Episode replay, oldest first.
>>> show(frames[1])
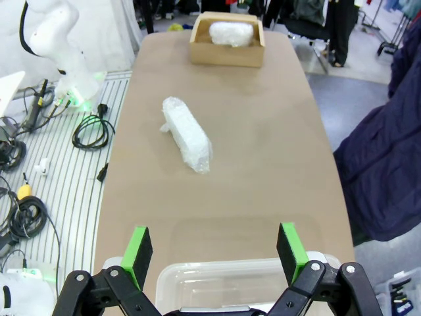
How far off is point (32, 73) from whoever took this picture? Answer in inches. 68
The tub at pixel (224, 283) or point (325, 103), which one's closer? tub at pixel (224, 283)
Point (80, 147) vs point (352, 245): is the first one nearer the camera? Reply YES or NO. NO
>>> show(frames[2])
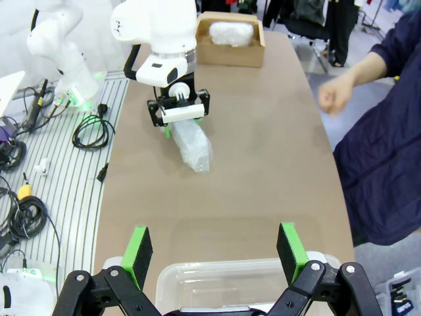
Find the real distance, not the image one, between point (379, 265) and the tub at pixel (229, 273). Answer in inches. 58
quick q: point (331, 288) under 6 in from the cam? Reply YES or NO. YES
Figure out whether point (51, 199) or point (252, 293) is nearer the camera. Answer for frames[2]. point (252, 293)
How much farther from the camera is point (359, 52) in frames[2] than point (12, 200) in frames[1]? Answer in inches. 71
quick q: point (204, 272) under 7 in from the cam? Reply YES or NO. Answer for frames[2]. NO
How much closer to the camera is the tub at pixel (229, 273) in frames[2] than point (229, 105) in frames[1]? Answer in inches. 10
